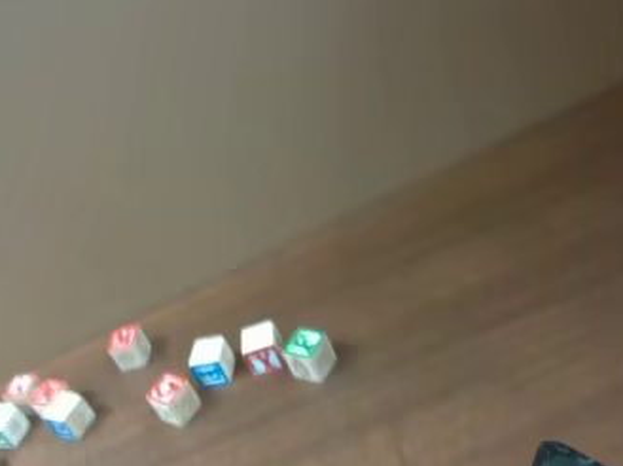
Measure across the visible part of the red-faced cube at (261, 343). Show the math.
True span: about 4.4 cm
Endpoints: (259, 323), (264, 374)
Apparent span = sqrt((264 - 259)^2 + (374 - 323)^2) = 51 px
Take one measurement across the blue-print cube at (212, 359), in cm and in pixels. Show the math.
True span: about 4.5 cm
Endpoints: (212, 336), (212, 387)
Apparent span = 387 - 336 = 51 px
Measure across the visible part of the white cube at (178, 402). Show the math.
True span: about 4.2 cm
Endpoints: (158, 382), (192, 417)
Apparent span = sqrt((192 - 158)^2 + (417 - 382)^2) = 49 px
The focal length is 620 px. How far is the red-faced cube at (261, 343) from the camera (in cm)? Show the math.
Depth = focal length * true span / apparent span = 620 * 4.4 / 51 = 53.5 cm
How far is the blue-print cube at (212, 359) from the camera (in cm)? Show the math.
Depth = focal length * true span / apparent span = 620 * 4.5 / 51 = 54.7 cm
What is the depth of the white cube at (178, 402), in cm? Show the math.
Depth = focal length * true span / apparent span = 620 * 4.2 / 49 = 53.1 cm
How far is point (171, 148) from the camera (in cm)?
61.8
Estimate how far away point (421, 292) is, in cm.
53.9
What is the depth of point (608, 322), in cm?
43.3
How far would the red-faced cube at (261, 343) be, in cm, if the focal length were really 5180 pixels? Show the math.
Depth = focal length * true span / apparent span = 5180 * 4.4 / 51 = 446.9 cm
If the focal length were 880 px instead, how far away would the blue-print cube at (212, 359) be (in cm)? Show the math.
Depth = focal length * true span / apparent span = 880 * 4.5 / 51 = 77.6 cm
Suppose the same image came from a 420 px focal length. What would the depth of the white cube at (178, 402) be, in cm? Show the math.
Depth = focal length * true span / apparent span = 420 * 4.2 / 49 = 36.0 cm
